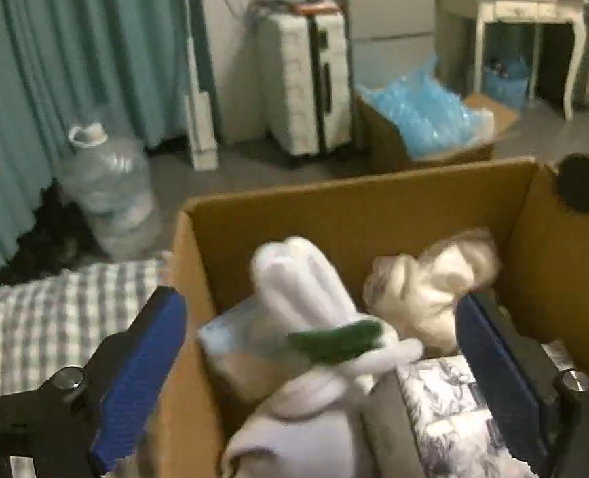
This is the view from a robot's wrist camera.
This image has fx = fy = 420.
Question: Of the open cardboard box located at x=355, y=203 and the floral tissue pack located at x=456, y=447, which sits deeper in the scene? Reply in plain English.
Answer: In terms of distance to the camera, between the open cardboard box located at x=355, y=203 and the floral tissue pack located at x=456, y=447 the larger belongs to the open cardboard box.

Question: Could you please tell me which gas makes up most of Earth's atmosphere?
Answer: Nitrogen

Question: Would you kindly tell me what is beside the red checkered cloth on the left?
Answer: The checkered cloth is actually dark and white rather than red, and an open cardboard box is beside it.

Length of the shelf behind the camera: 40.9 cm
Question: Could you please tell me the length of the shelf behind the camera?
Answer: 40.9 cm

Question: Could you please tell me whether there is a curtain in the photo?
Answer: Yes, a curtain is hanging on the left side of the room.

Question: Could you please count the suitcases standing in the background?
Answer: There is one suitcase standing in the background.

Question: Report the depth value at the dressing table located at x=511, y=7. Use meters. No need to be exact. Reply in plain English.
Answer: Relative to the camera, the dressing table located at x=511, y=7 sits at a depth of 1.4 m.

